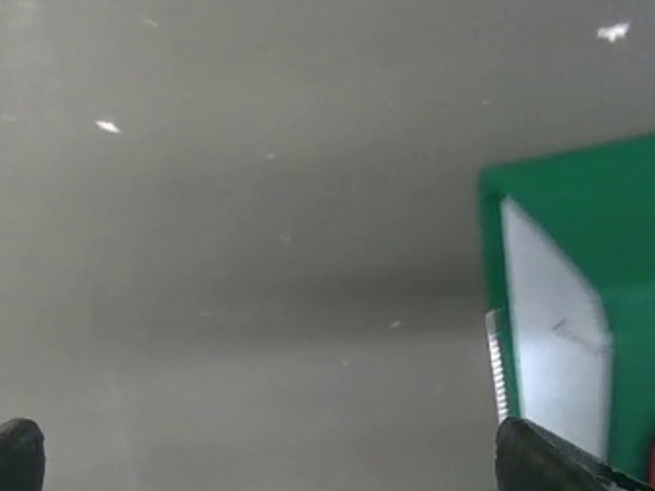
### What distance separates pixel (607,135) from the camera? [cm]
17.4 centimetres

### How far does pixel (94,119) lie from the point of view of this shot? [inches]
6.3 inches

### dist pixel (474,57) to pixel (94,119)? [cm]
8.0 centimetres

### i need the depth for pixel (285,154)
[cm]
16.8 centimetres

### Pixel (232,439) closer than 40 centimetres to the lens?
Yes

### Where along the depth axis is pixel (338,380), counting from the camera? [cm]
18.9 centimetres

